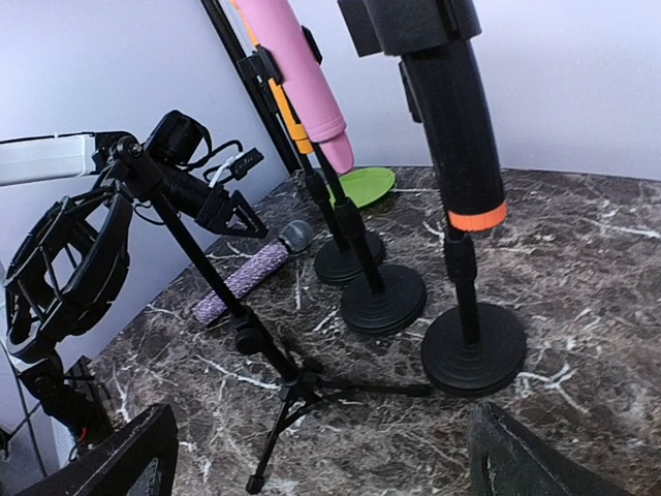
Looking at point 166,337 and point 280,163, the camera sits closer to point 166,337.
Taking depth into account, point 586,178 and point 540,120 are twelve centimetres apart.
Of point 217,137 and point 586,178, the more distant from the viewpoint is point 217,137.
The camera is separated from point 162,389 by forty-six centimetres.
